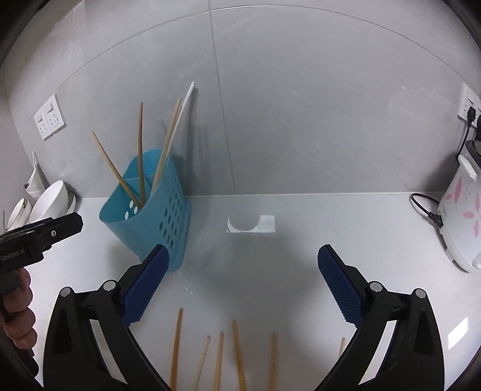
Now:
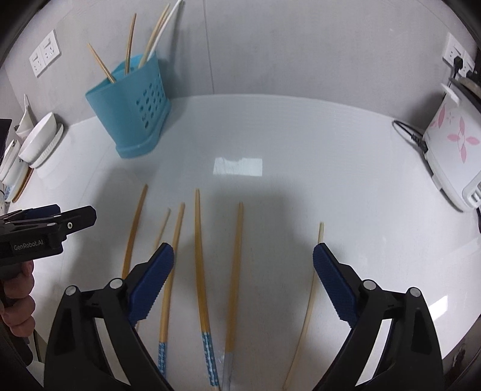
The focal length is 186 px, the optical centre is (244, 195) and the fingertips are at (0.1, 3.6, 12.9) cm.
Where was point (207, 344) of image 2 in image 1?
out of view
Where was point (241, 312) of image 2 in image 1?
out of view
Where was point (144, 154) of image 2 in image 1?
[172, 271]
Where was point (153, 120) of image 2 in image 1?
[177, 236]
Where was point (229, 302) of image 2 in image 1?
out of view
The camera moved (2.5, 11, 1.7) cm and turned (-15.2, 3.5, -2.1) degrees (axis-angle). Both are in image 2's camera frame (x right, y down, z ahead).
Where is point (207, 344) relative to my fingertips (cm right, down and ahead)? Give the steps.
Match in image 1: out of view, so can't triangulate
Depth ≈ 13.2 cm
Right of the camera ≈ -3.6 cm
Down from the camera ≈ 14.2 cm
Offset = (right, down, depth) − fingertips = (-3.6, 14.2, 13.2) − (0.1, 3.6, 12.9) = (-3.7, 10.6, 0.3) cm
Between the fingers? no
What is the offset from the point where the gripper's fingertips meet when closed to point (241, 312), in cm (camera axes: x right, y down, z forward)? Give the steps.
Match in image 1: out of view, so can't triangulate
Depth ≈ 15.2 cm
Right of the camera ≈ -0.3 cm
Down from the camera ≈ 11.2 cm
Offset = (right, down, depth) − fingertips = (-0.3, 11.2, 15.2) − (0.1, 3.6, 12.9) = (-0.4, 7.6, 2.3) cm
Between the fingers? no
